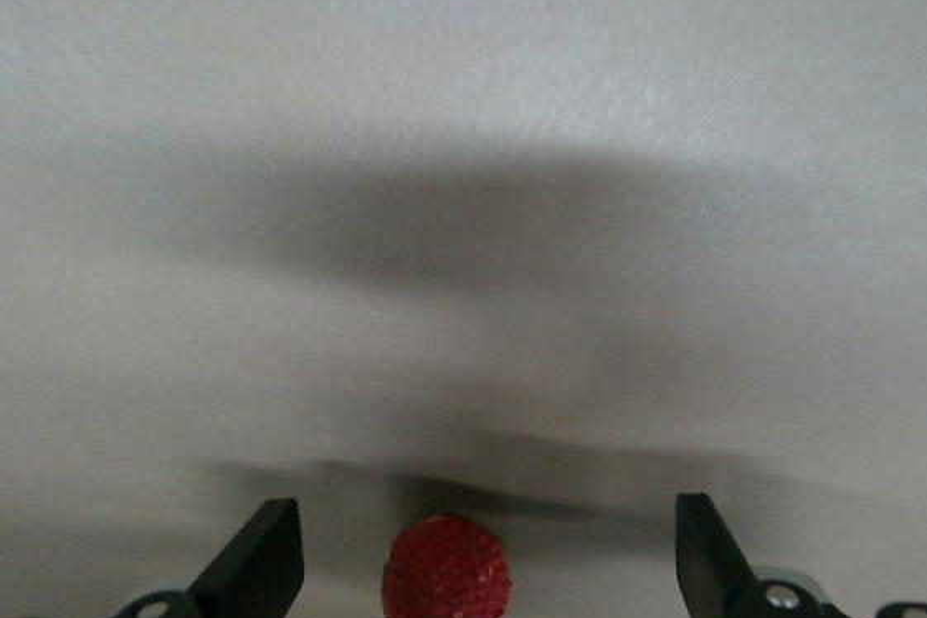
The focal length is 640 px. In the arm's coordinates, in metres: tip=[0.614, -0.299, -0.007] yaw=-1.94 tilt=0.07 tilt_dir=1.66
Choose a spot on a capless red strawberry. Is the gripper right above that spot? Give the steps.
Capless red strawberry: pixel (445, 585)
Spot straight below the gripper: (490, 519)
Error right in the picture: about -0.009 m
Error up in the picture: about -0.008 m
Picture right, in the arm's axes = (cos(yaw), sin(yaw)) = (cos(-1.94), sin(-1.94)) = (-0.361, -0.933)
Picture up, in the arm's axes = (-sin(yaw), cos(yaw)) = (0.933, -0.361)
Move = error right * picture right + error up * picture up = -0.009 * (-0.361, -0.933) + (-0.008) * (0.933, -0.361) = (-0.004, 0.011) m
Goal = tip + move = (0.614, -0.299) + (-0.004, 0.011) = (0.610, -0.288) m
Length of the move = sqrt((-0.004)^2 + 0.011^2) = 0.012 m
Lined up (within 0.02 m)? 0.012 < 0.02, so yes
